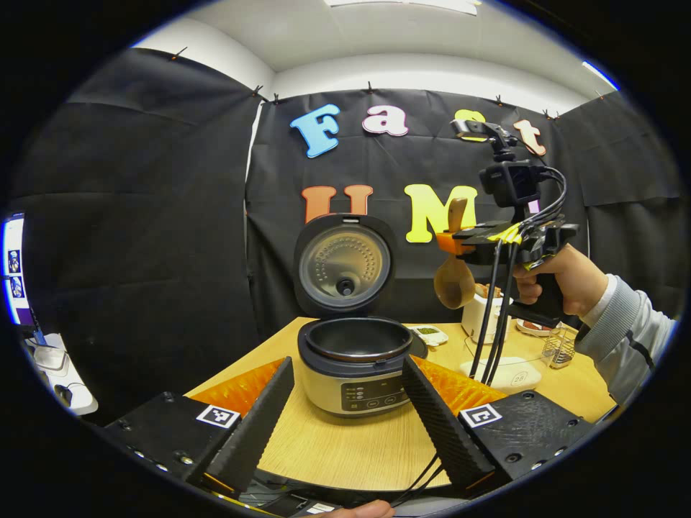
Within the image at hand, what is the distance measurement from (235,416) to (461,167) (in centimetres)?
110.3

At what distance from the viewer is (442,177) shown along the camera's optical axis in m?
0.875

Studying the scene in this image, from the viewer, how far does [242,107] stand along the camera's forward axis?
32.85 inches

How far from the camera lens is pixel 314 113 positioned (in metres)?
0.939

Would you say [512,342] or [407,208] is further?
[407,208]

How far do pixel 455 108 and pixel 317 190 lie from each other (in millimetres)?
861

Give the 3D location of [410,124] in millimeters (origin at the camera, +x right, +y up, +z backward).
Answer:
(297, 725, -880)

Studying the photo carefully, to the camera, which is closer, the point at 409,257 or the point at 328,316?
the point at 328,316

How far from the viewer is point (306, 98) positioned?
933 millimetres

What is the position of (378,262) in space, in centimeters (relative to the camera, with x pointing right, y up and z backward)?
(6.9, -1.0, -48.5)

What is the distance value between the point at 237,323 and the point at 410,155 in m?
1.150

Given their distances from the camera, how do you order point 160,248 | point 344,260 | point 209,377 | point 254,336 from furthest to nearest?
point 254,336
point 209,377
point 160,248
point 344,260

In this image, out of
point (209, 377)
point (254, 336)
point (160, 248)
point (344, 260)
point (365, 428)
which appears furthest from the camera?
point (254, 336)

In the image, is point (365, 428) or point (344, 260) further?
point (344, 260)

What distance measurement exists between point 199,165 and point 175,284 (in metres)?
0.545

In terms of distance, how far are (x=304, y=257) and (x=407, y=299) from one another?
0.595 m

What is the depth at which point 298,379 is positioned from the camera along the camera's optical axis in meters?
0.422

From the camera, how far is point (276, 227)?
38.03 inches

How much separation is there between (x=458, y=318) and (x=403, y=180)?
706mm

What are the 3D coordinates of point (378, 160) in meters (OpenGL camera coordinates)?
(0.138, 0.487, -0.914)

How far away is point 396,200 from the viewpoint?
0.906 metres

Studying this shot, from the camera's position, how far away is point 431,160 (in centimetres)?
87.7

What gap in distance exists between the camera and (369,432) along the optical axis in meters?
0.258
